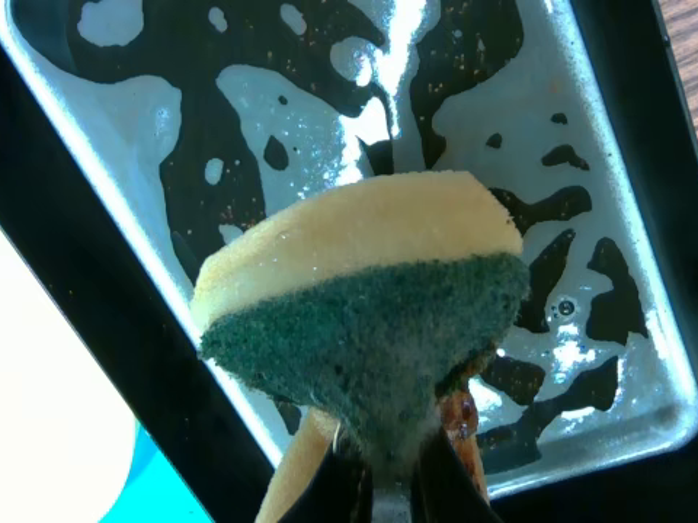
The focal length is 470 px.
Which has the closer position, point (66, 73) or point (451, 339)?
point (451, 339)

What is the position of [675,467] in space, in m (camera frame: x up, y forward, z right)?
(-0.080, 0.172, 0.127)

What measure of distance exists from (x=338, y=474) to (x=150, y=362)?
5.29 inches

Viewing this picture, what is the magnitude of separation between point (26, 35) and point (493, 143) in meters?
0.160

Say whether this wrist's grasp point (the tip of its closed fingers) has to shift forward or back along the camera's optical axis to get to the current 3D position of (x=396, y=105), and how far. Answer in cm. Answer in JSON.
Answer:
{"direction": "forward", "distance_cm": 6.0}

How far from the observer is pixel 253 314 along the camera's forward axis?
0.080 metres

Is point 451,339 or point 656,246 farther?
point 656,246

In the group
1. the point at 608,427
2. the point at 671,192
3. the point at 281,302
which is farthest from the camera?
the point at 608,427

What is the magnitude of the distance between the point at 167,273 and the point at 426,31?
5.06 inches

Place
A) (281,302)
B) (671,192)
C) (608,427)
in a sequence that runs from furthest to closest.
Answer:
(608,427), (671,192), (281,302)

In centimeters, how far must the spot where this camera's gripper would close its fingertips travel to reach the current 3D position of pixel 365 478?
2.3

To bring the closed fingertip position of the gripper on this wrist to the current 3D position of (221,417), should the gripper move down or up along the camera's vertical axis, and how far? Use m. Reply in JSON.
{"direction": "down", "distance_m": 0.029}

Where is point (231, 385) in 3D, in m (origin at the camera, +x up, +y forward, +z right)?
(-0.051, 0.200, -0.048)

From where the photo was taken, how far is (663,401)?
17.1cm

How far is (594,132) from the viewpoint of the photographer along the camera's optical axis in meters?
0.146

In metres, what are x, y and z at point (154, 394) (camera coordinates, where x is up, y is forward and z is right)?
(-0.048, 0.177, -0.070)

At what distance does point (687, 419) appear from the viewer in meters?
0.171

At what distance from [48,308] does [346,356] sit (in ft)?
0.571

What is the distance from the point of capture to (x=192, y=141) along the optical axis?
0.170 meters

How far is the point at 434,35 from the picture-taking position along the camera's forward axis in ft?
0.477

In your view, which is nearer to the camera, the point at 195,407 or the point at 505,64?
the point at 505,64

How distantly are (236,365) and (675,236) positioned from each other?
0.144 meters

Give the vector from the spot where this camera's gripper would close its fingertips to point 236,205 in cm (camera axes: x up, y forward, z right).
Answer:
(5.5, 8.0, -4.9)

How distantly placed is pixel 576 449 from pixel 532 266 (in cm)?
8.2

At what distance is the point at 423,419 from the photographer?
7.7 cm

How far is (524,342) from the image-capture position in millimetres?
173

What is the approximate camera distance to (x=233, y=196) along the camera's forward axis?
0.174 m
